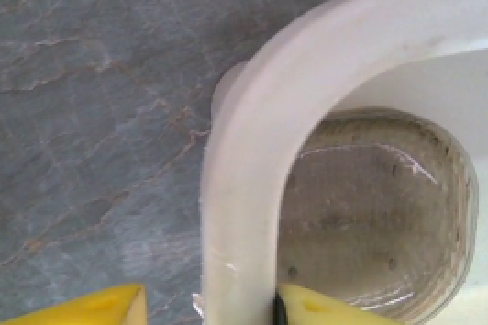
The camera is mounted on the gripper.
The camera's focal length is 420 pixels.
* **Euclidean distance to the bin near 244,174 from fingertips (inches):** 1.2
